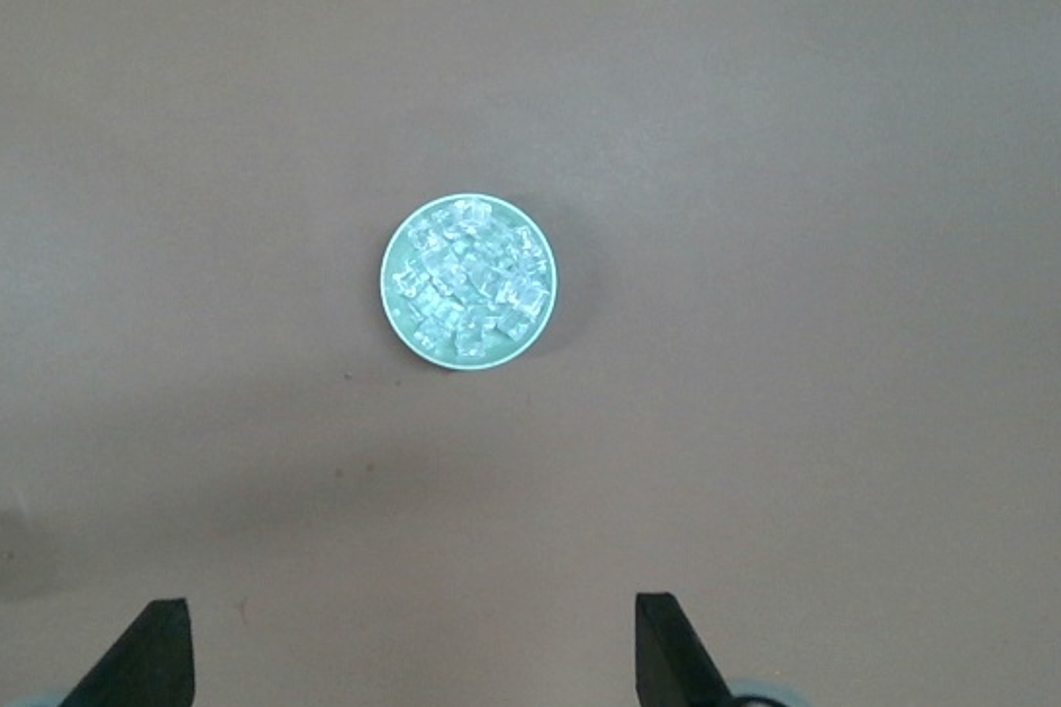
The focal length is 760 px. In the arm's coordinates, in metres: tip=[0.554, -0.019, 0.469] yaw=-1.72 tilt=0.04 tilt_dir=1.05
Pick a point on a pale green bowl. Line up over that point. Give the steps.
Pale green bowl: pixel (502, 352)
Where the gripper would land: (468, 357)
Error right in the image ≈ 0.026 m
Error up in the image ≈ 0.004 m
Image right, in the arm's axes = (cos(yaw), sin(yaw)) = (cos(-1.72), sin(-1.72)) = (-0.149, -0.989)
Image up, in the arm's axes = (-sin(yaw), cos(yaw)) = (0.989, -0.149)
Move = error right × image right + error up × image up = 0.026 × (-0.149, -0.989) + 0.004 × (0.989, -0.149) = (0.000, -0.026) m
New position = tip + move = (0.554, -0.019) + (0.000, -0.026) = (0.554, -0.045) m
Distance to move = √(0.000² + (-0.026)²) = 0.026 m
Lined up to begin with (within 0.02 m)? 0.026 ≥ 0.02, so no
